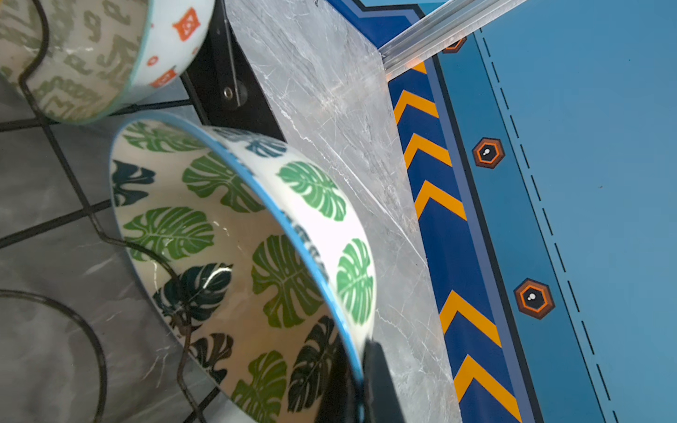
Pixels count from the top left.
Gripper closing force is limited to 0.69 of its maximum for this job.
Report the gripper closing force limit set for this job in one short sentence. The closing force is limited to 0.69 of the gripper's maximum.
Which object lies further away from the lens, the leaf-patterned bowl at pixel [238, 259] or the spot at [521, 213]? I think the spot at [521, 213].
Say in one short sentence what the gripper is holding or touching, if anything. The gripper is at the rim of a bowl with a leaf pattern and appears to be gripping it.
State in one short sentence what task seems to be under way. The gripper seems to be putting a bowl into a wire rack or taking it out.
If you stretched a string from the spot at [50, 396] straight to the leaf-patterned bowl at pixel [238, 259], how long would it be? Around 7.9 cm, point to point.
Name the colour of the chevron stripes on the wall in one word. Yellow
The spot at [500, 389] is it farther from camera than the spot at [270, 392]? Yes
